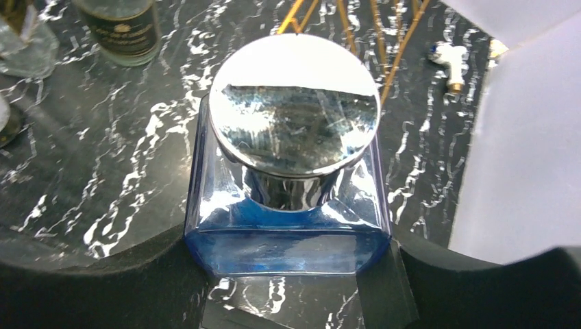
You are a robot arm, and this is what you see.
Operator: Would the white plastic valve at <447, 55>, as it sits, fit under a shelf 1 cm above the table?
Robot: No.
